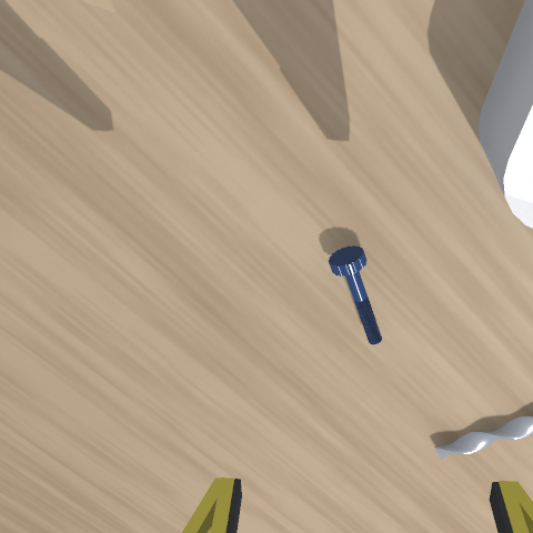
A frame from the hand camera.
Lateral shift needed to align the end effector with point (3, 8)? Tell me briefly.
0.100 m to the left, roughly.
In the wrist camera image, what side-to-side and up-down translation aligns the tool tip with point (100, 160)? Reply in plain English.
0.080 m to the left and 0.045 m up, then it's aligned.
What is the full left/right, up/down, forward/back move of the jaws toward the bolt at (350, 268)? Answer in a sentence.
That's 0.002 m to the left, 0.015 m up and 0.076 m forward.
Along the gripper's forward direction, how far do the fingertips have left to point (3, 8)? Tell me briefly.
0.089 m forward.
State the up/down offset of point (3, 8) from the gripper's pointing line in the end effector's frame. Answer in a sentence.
Moving 0.090 m up aligns it.
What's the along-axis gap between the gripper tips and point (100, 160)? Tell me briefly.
0.090 m.
